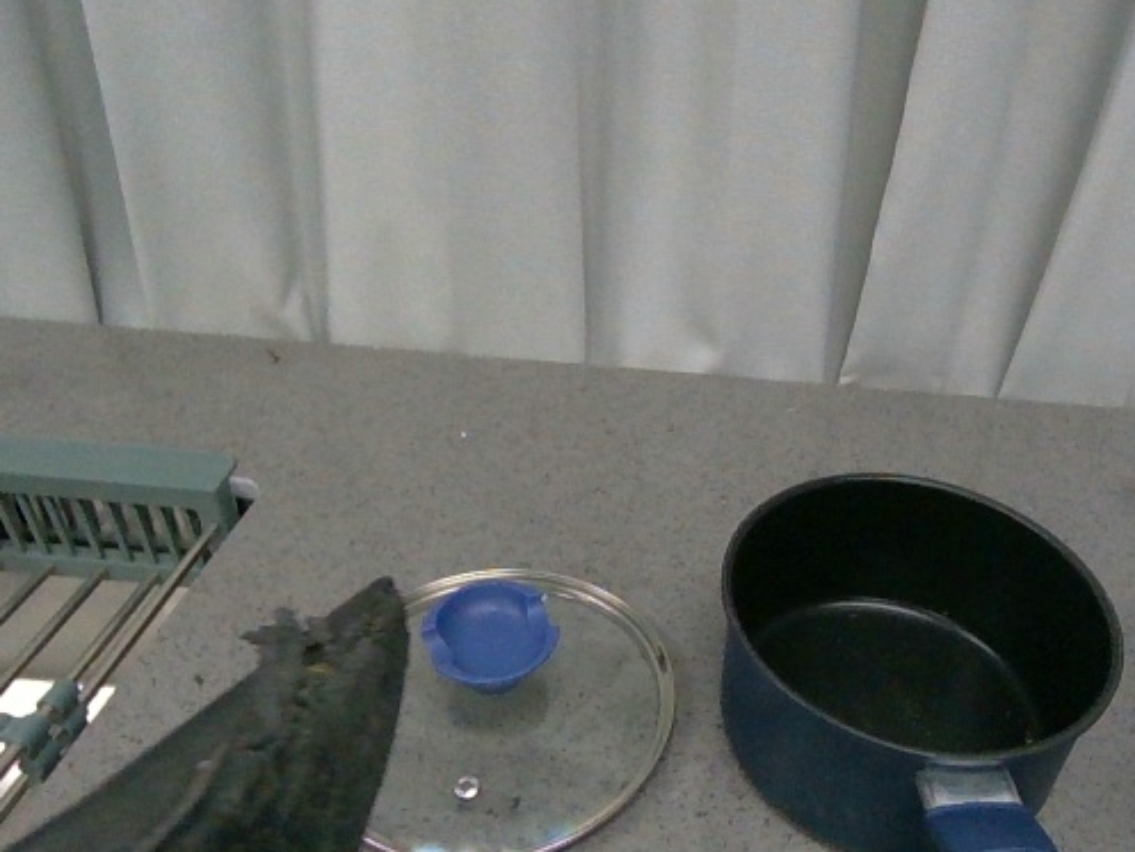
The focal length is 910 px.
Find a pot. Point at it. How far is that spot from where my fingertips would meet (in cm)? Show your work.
Where the fingertips would meet: at (786, 612), depth ~ 10.2 cm
Pot: at (926, 649), depth ~ 47.4 cm
Forward = object depth - fingertip depth = 47.4 - 10.2 = 37.2 cm
Right of the fingertips ~ 11.0 cm
Down from the fingertips ~ 8.7 cm
Distance = sqrt(forward**2 + right**2 + down**2) = sqrt(37.2**2 + 11.0**2 + 8.7**2) = 39.8 cm
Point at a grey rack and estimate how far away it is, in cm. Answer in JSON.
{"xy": [87, 535], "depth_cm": 60.2}
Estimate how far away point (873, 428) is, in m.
0.67
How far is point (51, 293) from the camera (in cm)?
71.9
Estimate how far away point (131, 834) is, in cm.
6.3
